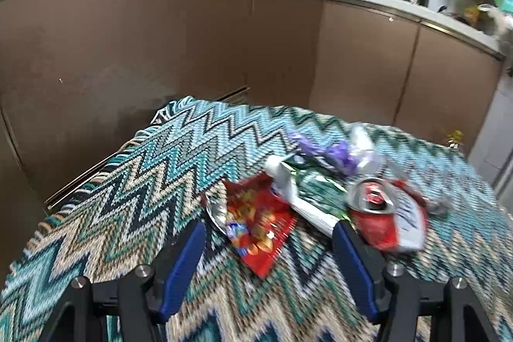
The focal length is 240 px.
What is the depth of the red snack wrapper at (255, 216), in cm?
19.9
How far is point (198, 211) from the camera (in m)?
0.22
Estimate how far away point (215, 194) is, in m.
0.24
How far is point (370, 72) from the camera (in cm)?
98.2
